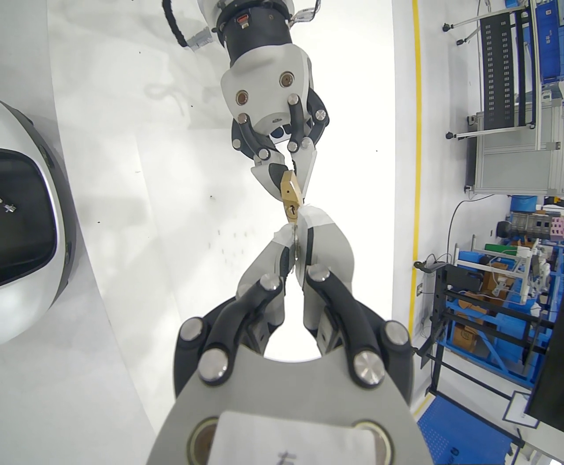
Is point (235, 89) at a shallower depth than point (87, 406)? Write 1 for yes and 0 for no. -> 1
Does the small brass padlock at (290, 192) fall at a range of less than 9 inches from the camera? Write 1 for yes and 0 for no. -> 1
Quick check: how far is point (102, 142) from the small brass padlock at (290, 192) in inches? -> 9.4 inches
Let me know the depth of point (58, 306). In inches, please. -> 29.0 inches
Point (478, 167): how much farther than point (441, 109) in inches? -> 15.2 inches
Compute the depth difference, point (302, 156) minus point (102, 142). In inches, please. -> -2.1 inches
